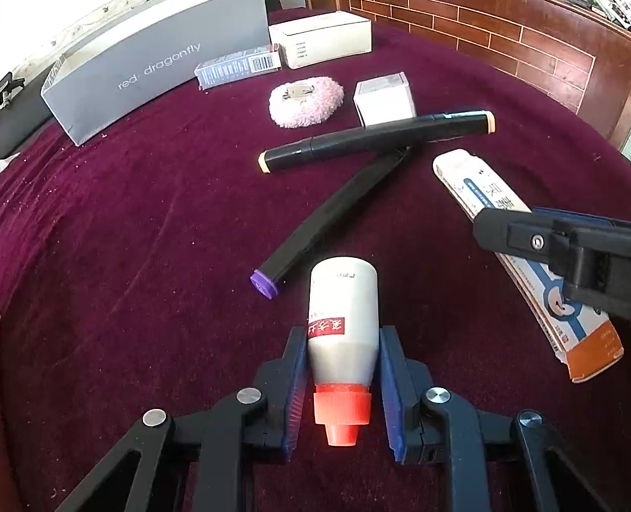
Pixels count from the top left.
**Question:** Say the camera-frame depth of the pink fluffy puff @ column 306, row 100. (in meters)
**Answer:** Roughly 0.20 meters.

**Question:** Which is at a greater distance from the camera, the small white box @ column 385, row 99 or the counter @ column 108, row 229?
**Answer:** The counter.

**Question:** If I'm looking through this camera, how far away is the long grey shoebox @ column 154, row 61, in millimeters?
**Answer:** Roughly 275 millimeters.

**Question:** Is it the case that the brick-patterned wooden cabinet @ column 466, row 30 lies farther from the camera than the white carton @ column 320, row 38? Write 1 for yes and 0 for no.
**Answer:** 1

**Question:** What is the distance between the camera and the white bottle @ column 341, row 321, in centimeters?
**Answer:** Roughly 10 centimeters.

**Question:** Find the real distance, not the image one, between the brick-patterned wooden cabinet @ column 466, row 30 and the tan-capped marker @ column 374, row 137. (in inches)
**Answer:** Roughly 32 inches.

